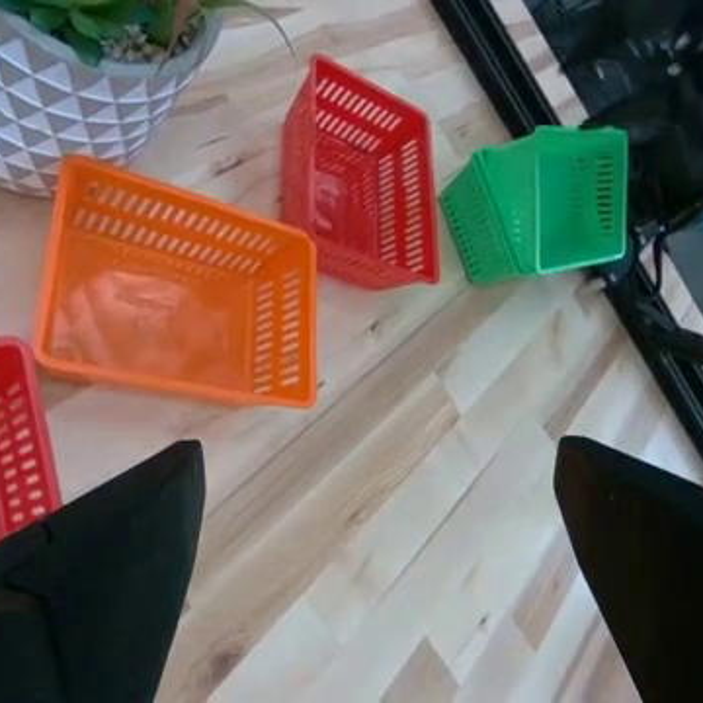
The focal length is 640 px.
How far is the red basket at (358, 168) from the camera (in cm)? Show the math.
Actual size ≈ 16.0 cm
Edge pixels: (350, 73), (362, 285)
Size in the image = √((362 - 350)² + (285 - 73)²) = 212 px
Depth = focal length · actual size / size in the image = 640 · 16.0 / 212 = 48.3 cm
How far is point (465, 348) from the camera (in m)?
0.549
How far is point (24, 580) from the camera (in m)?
0.061
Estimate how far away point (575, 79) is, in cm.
82.8
